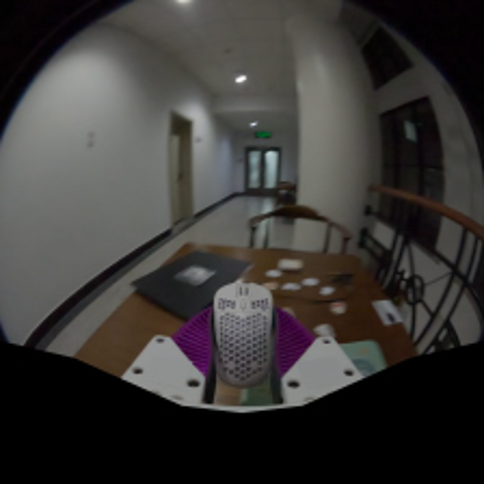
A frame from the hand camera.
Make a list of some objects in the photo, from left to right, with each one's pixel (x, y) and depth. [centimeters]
1. black laptop: [186, 286], 47.7 cm
2. wooden chair: [297, 210], 134.5 cm
3. green mat: [366, 357], 24.8 cm
4. white card: [390, 316], 33.9 cm

